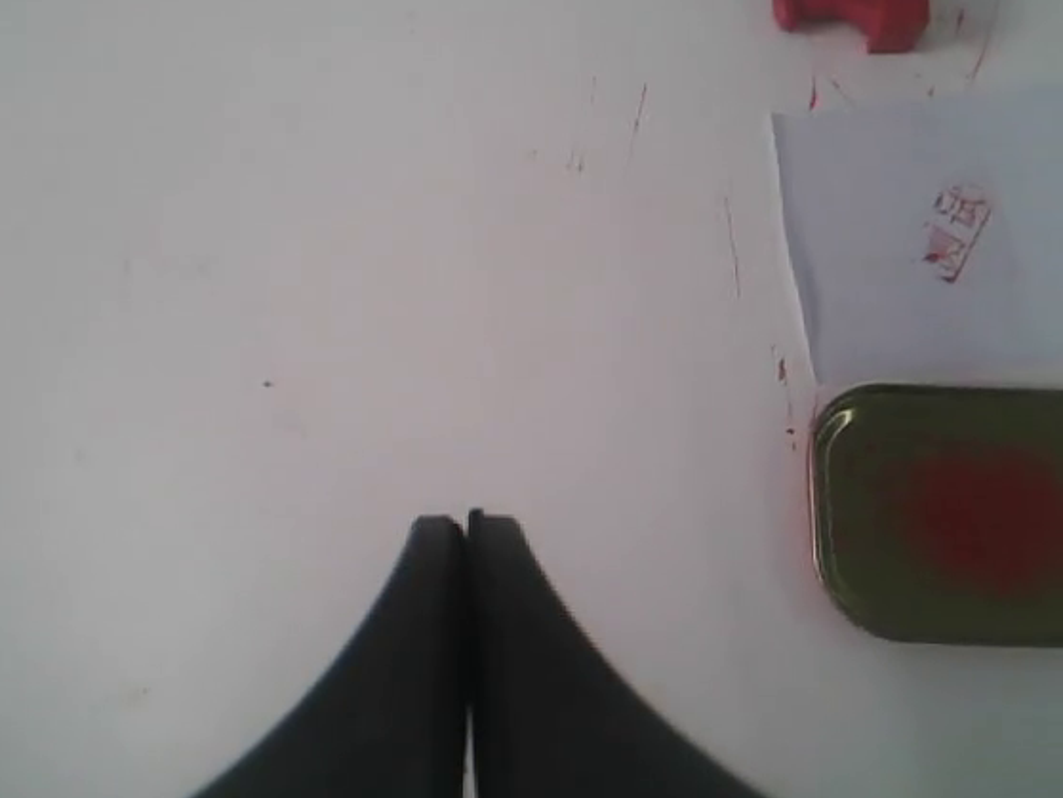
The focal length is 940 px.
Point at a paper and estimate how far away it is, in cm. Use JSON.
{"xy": [921, 206], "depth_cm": 35.2}
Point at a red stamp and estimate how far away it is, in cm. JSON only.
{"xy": [962, 210], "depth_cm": 35.1}
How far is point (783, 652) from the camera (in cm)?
31.4
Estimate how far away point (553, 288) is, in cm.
34.8
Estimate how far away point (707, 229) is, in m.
0.352
